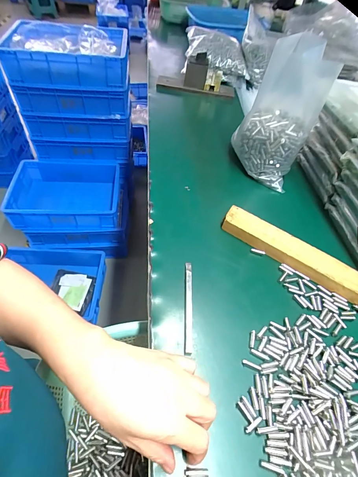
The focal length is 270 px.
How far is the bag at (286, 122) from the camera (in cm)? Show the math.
Edges: (318, 35), (250, 177)
Physical span ≈ 27.6 cm
Span in the image = √((318 - 250)² + (177 - 35)²) = 157 px
Distance = focal length · physical span / span in the image = 270 · 27.6 / 157 = 47.5 cm
